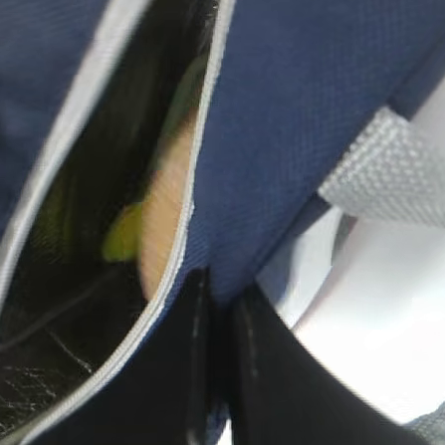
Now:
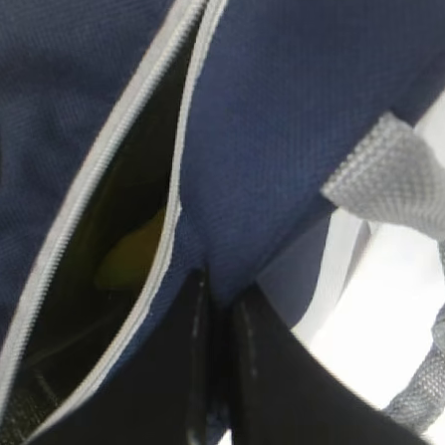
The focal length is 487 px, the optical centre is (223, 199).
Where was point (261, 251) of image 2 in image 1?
moved
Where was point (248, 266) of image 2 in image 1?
moved
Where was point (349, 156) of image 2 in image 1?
moved
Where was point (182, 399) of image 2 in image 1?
on the gripper
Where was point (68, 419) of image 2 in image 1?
on the gripper
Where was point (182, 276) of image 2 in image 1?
moved
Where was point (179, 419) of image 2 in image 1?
on the gripper
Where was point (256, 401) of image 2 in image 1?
on the gripper
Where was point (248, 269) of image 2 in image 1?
moved
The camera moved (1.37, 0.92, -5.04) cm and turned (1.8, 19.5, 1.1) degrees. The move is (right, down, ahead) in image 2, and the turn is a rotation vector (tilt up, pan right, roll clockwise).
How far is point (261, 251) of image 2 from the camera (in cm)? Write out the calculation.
Match in image 1: it moved, so can't triangulate
Estimated depth ≈ 10.6 cm
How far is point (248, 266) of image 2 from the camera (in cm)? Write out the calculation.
Match in image 1: it moved, so can't triangulate
Estimated depth ≈ 10.7 cm
